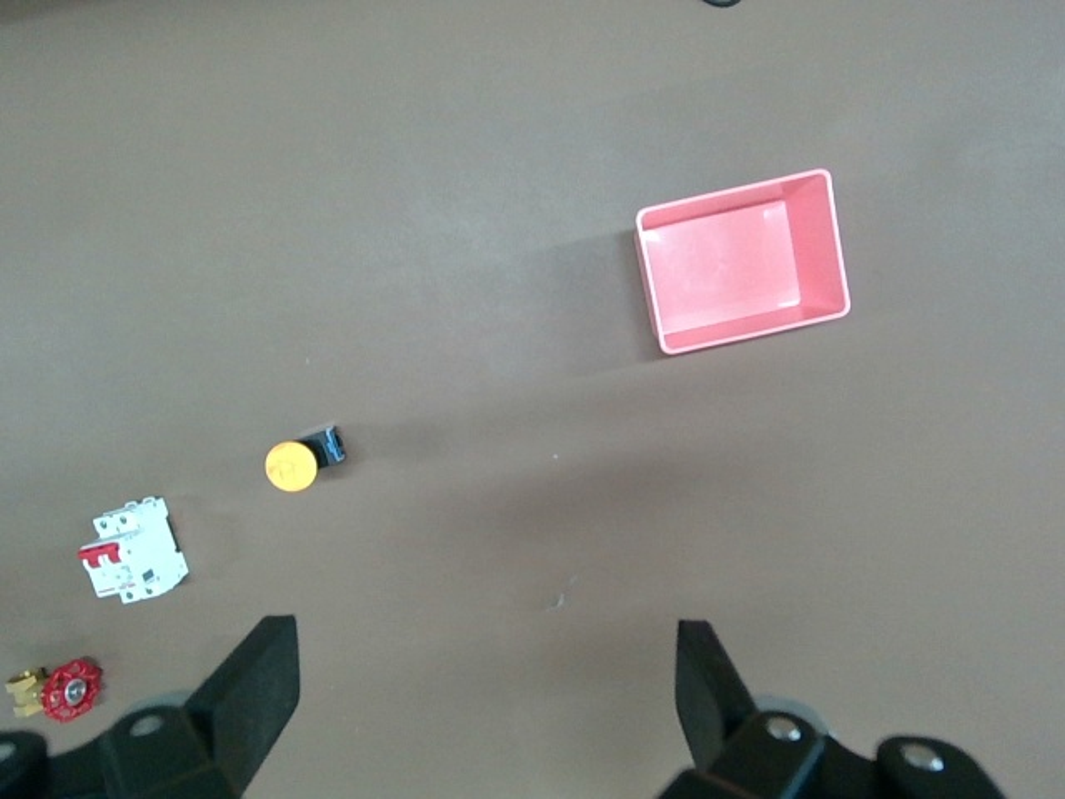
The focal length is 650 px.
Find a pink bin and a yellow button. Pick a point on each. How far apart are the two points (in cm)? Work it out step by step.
Pink bin: at (741, 262), depth ≈ 54.0 cm
Yellow button: at (290, 461), depth ≈ 49.3 cm
Difference in the image plane ≈ 39.6 cm
Depth difference = 54.0 − 49.3 = 4.7 cm
Straight-line distance = √(difference in the image plane² + depth difference²) = √(39.6² + 4.7²) = 39.9 cm
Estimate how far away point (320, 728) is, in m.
0.610
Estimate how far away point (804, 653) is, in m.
0.593
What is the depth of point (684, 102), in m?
0.523
